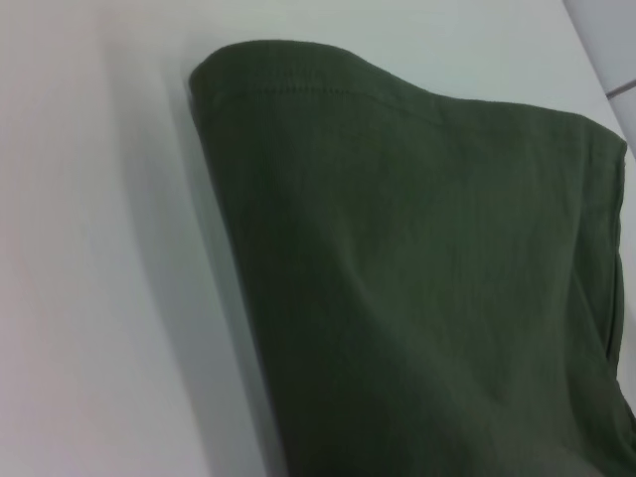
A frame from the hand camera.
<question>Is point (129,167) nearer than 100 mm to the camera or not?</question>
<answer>No.</answer>
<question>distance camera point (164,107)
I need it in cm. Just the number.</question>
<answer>21.1</answer>
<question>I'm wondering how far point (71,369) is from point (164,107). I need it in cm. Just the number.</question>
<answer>9.7</answer>
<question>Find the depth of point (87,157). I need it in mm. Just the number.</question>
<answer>183</answer>
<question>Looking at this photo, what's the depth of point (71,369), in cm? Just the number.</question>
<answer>15.7</answer>
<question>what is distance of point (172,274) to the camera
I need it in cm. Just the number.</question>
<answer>19.0</answer>
